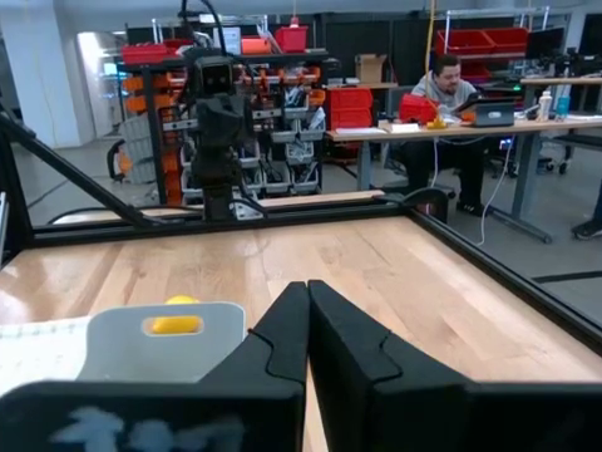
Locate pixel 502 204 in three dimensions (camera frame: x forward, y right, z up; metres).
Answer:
(3.138, 1.491, 0.164)

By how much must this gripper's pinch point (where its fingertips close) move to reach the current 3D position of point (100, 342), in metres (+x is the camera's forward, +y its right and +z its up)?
(0.238, -0.181, -0.086)

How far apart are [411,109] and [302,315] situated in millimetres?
2611

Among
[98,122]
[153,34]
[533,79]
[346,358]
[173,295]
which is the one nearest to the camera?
[346,358]

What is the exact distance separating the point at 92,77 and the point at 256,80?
132.43 inches

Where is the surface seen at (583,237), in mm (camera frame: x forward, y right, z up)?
(2708, 1786, -76)

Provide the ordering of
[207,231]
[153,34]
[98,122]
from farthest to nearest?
[98,122], [153,34], [207,231]

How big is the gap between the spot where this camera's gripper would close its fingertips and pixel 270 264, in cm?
49.5

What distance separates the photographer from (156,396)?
0.108 feet

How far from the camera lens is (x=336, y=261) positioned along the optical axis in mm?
605

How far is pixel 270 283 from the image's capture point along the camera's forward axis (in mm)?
551

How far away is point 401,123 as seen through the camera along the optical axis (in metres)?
2.495

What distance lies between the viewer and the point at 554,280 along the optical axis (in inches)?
87.83

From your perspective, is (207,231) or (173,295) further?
(207,231)

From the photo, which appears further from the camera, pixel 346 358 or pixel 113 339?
pixel 113 339

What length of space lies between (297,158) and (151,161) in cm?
88.8

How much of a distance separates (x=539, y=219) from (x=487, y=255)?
2849 mm

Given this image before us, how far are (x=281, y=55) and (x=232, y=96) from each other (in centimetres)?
145.0

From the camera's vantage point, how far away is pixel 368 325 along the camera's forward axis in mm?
77

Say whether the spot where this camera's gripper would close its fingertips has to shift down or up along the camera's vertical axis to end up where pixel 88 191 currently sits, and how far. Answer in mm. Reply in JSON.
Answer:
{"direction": "up", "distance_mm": 77}

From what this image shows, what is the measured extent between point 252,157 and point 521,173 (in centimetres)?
186.0

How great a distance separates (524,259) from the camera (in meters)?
2.449

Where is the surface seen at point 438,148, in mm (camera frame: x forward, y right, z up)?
(2872, 939, 533)

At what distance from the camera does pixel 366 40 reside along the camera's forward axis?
143.48 inches

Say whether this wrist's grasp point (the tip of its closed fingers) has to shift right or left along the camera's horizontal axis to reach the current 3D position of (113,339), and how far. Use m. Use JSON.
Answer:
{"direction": "left", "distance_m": 0.174}

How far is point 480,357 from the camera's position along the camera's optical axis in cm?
40.8
